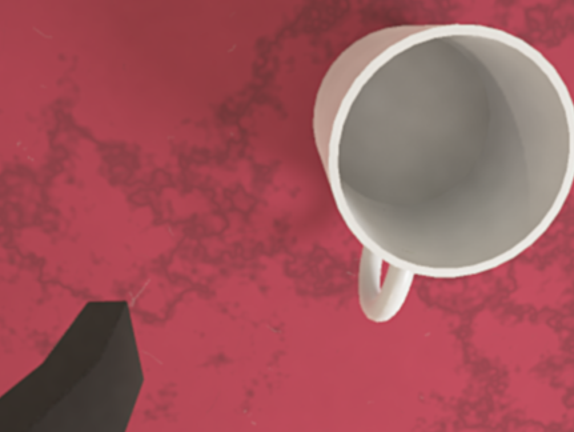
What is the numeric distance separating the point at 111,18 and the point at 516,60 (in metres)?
0.179

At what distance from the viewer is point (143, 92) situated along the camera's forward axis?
1.002 feet

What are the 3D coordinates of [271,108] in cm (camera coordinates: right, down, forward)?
(-0.7, -5.2, 30.8)

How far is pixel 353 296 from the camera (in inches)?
13.24

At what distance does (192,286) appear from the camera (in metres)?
0.333

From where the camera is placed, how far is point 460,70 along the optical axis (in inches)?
11.81

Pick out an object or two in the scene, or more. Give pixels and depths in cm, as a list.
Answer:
- mug (442, 151): 31.1 cm

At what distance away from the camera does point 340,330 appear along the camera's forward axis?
1.121 ft

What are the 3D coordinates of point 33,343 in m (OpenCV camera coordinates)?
(-0.130, 0.066, 0.340)

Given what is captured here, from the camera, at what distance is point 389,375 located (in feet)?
1.148

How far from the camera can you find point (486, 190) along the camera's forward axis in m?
0.284

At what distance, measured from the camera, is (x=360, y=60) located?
235mm
